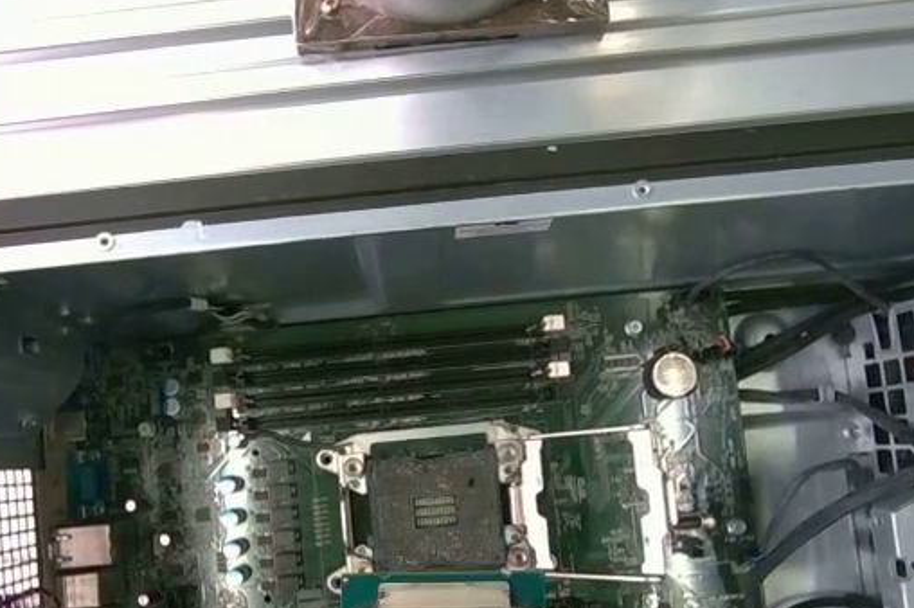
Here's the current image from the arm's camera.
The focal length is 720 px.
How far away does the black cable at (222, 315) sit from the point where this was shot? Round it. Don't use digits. twelve inches
